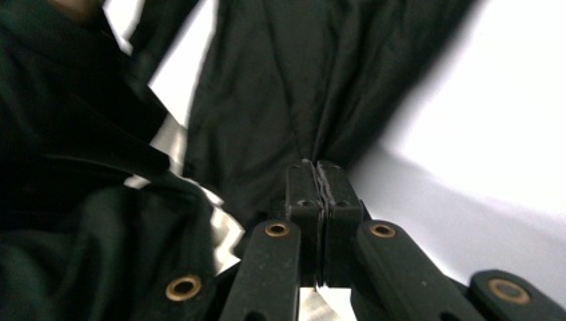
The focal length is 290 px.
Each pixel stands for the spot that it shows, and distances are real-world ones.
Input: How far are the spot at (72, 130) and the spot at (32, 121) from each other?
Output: Approx. 2.1 in.
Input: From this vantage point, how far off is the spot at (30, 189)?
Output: Approx. 20.2 in.
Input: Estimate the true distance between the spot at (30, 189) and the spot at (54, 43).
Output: Approx. 10.9 in.
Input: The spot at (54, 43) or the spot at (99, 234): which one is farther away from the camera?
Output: The spot at (54, 43).
